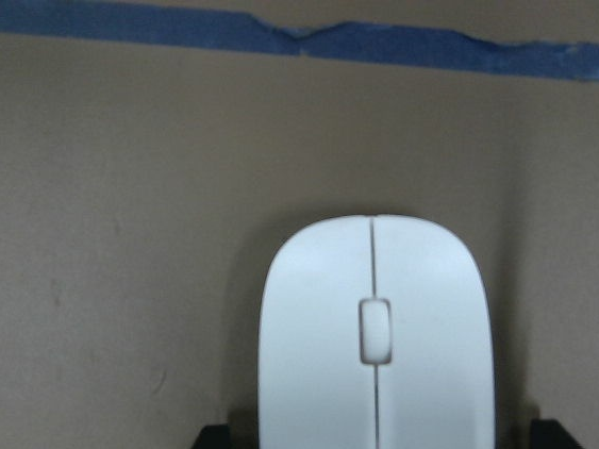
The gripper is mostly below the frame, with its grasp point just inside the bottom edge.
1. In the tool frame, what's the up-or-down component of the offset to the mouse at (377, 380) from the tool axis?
Up by 0.033m
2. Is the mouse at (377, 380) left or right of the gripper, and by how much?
Left by 0.003m
